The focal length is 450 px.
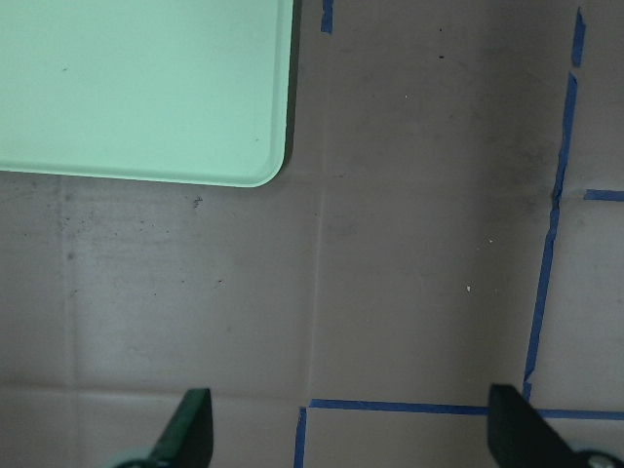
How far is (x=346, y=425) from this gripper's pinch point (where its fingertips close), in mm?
357

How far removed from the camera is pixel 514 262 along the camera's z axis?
1.497 ft

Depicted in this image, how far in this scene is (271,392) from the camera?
18.76 inches

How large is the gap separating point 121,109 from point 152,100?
30 mm

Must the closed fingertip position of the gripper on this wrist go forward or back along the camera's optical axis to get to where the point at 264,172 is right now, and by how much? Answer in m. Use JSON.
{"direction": "forward", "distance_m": 0.274}

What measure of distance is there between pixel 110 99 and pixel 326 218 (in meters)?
0.230

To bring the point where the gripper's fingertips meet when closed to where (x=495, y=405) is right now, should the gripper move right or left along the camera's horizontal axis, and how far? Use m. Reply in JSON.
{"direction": "right", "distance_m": 0.044}

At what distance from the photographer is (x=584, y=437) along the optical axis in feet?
1.612

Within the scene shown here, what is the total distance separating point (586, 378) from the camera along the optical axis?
479 mm

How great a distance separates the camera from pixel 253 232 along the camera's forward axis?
1.467ft

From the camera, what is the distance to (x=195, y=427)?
12.6 centimetres

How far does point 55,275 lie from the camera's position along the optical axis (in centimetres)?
45.2

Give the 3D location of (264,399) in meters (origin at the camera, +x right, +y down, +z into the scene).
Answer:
(-0.052, 0.174, 0.478)

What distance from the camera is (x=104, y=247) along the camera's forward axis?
448 mm

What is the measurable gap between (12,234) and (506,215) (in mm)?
487

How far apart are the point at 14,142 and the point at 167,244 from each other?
0.169 m

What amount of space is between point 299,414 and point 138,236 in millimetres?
249

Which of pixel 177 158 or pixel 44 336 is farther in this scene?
pixel 44 336

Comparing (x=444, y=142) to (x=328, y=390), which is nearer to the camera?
(x=444, y=142)

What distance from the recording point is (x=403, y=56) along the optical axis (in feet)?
1.381

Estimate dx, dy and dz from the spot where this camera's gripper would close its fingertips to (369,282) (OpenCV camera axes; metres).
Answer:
(0.044, -0.009, 0.297)

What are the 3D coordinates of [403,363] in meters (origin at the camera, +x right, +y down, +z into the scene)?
(0.093, 0.135, 0.473)

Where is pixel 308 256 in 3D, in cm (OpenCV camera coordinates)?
(-0.5, 2.3, 45.2)

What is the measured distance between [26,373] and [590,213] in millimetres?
597
